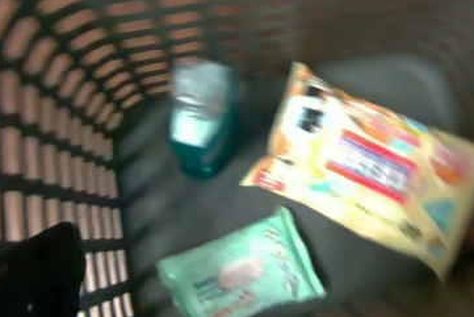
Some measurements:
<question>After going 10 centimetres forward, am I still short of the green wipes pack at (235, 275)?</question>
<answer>yes</answer>
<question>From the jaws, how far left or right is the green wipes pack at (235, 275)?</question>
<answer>4.1 centimetres to the left</answer>
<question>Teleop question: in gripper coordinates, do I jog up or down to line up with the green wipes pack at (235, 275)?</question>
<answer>down</answer>
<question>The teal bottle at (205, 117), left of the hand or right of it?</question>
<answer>left</answer>
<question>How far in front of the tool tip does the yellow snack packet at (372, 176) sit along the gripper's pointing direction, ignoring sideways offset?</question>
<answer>25.4 centimetres</answer>
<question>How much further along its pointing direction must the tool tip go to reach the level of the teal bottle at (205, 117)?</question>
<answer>18.4 centimetres</answer>
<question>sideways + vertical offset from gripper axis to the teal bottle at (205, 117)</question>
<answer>5.3 centimetres to the left, 6.8 centimetres down</answer>
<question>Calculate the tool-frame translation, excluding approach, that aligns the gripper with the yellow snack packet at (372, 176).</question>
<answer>8.2 centimetres to the right, 16.8 centimetres down</answer>
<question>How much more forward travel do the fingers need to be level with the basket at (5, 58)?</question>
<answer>15.4 centimetres</answer>
